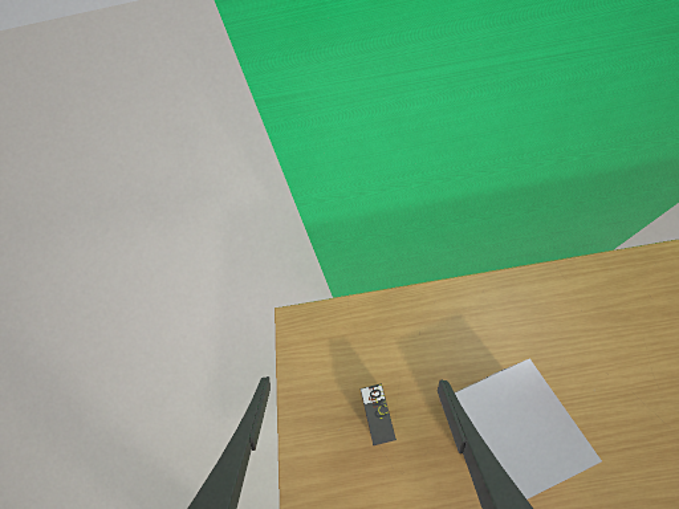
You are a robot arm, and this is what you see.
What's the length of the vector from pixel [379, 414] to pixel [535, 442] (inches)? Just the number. 4.6
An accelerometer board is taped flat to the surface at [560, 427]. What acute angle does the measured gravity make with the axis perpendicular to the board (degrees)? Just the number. 0
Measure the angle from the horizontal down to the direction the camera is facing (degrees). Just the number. 60
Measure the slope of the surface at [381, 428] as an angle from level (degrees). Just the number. 0
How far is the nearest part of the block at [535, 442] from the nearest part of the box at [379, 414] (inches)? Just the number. 2.1
